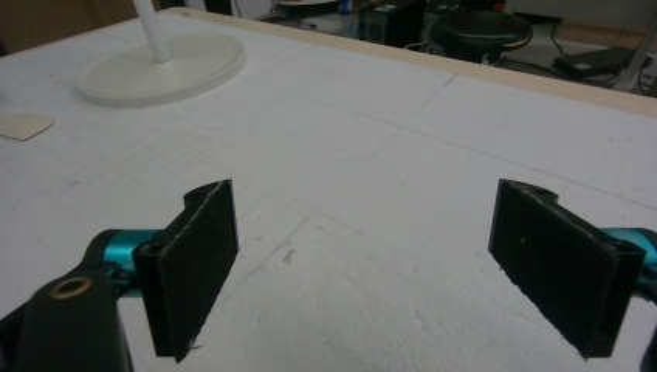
Query: How far back from the lens is pixel column 358, row 151? In m, please. Reply in plain English.
Result: The picture puts pixel column 358, row 151 at a depth of 0.277 m.
Query: Say the depth of pixel column 468, row 295. In m, please. Reply in plain English.
Result: In camera coordinates, pixel column 468, row 295 has a depth of 0.175 m.
Query: closer one? pixel column 504, row 278 / pixel column 301, row 127
Reply in plain English.
Result: When pixel column 504, row 278 and pixel column 301, row 127 are compared by distance to the camera, the closer is pixel column 504, row 278.
Query: What distance separates pixel column 540, row 152 from the camera? In m, please. Reply in plain English.
Result: The distance between the lens and pixel column 540, row 152 is 0.261 m.
Query: How far does pixel column 639, row 217 lie from the point of view of this shot? In m, please. Reply in plain English.
Result: Measured from the camera, pixel column 639, row 217 is 0.206 m away.
Query: i need the depth for pixel column 143, row 149
In m, please. Reply in plain English.
Result: The distance between the lens and pixel column 143, row 149 is 0.298 m.
